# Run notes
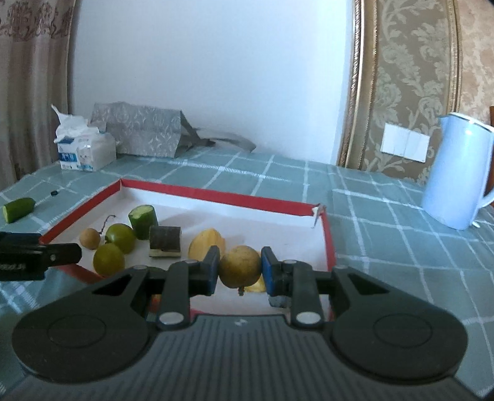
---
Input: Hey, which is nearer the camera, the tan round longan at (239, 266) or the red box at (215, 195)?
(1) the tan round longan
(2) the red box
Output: 1
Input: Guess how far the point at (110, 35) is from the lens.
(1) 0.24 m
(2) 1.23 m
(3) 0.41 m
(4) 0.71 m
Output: 4
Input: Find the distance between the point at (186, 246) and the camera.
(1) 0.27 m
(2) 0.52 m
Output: 1
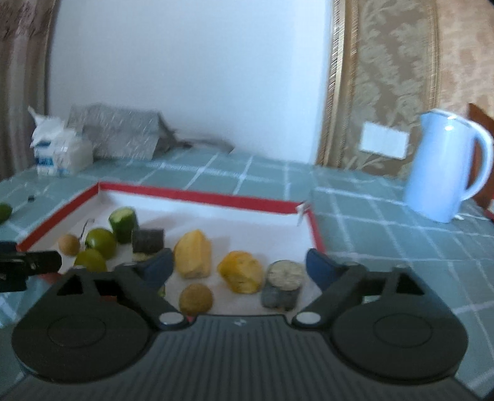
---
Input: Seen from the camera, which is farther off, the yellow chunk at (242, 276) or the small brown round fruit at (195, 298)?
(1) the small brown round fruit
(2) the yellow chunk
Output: 2
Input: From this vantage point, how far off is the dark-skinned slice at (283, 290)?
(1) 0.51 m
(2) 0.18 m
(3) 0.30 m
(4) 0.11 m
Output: 2
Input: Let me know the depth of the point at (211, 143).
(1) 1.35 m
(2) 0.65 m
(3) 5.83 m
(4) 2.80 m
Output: 2
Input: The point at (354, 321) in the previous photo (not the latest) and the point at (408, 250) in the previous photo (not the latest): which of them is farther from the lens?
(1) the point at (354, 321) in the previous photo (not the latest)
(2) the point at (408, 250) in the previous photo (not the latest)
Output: 2
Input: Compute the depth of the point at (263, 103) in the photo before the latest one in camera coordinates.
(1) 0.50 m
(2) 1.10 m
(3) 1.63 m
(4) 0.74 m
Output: 4
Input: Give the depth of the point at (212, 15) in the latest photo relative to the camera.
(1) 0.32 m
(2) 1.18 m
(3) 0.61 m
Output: 3
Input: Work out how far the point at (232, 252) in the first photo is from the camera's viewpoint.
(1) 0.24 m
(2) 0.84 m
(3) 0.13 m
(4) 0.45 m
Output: 3
